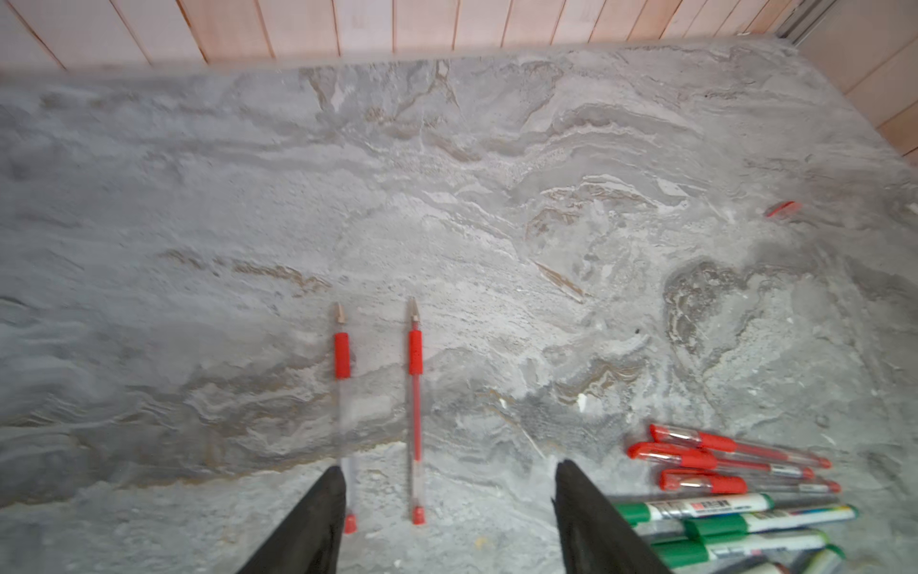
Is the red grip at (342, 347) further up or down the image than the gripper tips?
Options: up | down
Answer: up
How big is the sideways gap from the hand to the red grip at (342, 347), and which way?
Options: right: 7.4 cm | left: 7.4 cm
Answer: left: 7.4 cm
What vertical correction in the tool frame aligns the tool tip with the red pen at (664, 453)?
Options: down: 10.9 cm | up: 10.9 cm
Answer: down: 10.9 cm
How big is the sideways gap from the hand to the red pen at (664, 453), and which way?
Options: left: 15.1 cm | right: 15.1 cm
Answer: right: 15.1 cm
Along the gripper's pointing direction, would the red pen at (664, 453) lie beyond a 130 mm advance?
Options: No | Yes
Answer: No
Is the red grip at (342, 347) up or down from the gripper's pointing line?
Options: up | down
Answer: down
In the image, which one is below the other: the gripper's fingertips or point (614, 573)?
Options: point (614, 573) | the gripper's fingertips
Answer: point (614, 573)
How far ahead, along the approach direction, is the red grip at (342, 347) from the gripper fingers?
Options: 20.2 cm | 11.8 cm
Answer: 11.8 cm
